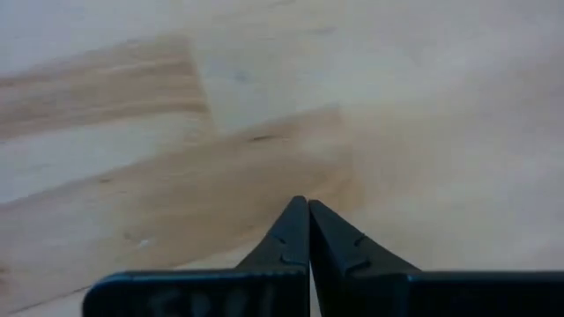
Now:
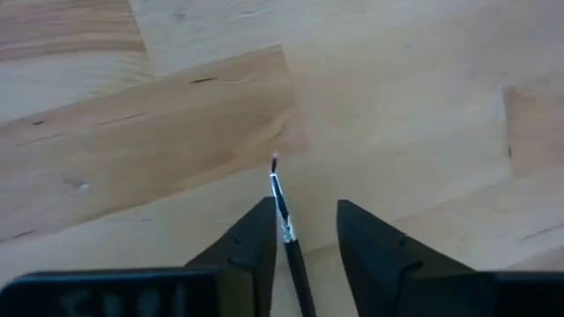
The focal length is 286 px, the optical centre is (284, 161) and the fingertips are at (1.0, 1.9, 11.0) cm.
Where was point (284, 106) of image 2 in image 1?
[338, 166]
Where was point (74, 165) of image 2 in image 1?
[135, 222]
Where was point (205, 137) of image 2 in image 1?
[259, 195]
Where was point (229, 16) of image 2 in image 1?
[287, 77]
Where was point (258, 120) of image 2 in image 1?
[312, 178]
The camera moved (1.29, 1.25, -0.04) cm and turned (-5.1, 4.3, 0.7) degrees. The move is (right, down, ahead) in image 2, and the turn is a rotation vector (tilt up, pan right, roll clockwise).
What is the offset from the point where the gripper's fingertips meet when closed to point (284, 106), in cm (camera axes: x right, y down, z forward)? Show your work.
In image 1: (338, 166)
Lens distortion: small
Corrected for the turn = (338, 166) rotated by (5.1, -4.3, -0.7) degrees = (316, 140)
Disparity in y = 140 - 106 = 34 px
Pixels from centre = 140 - 161 = -21 px
Depth = (focal length × move down - pixels from centre × move ahead) / disparity = (286 × 1.25 - (-21) × (-0.04)) / 34 = (357.5 - 0.84) / 34 = 356.66 / 34 = 10.5 cm
Right of the camera = (x - centre x) × depth / focal length = (284 - 284) × 10.5 / 286 = 0.0 cm
Down from the camera = (y - centre y) × depth / focal length = (106 - 161) × 10.5 / 286 = -2.0 cm
From the fingertips = (right, down, depth) - fingertips = (0.0, -2.0, 10.5) - (1.0, 1.9, 11.0) = (-1.0, -3.9, -0.5) cm
Would closing now pinch that exact spot? no
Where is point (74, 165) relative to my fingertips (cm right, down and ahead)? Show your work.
In image 1: (135, 222)
Lens distortion: small
Corrected for the turn = (135, 222) rotated by (5.1, -4.3, -0.7) degrees = (110, 200)
Disparity in x = 110 - 74 = 36 px
Pixels from centre = 110 - 284 = -174 px
Depth = (focal length × move right - pixels from centre × move ahead) / disparity = (286 × 1.29 - (-174) × (-0.04)) / 36 = (368.94 - 6.96) / 36 = 361.98 / 36 = 10.1 cm
Right of the camera = (x - centre x) × depth / focal length = (74 - 284) × 10.1 / 286 = -7.4 cm
Down from the camera = (y - centre y) × depth / focal length = (165 - 161) × 10.1 / 286 = 0.1 cm
From the fingertips = (right, down, depth) - fingertips = (-7.4, 0.1, 10.1) - (1.0, 1.9, 11.0) = (-8.4, -1.8, -0.9) cm
Would closing now pinch that exact spot? no
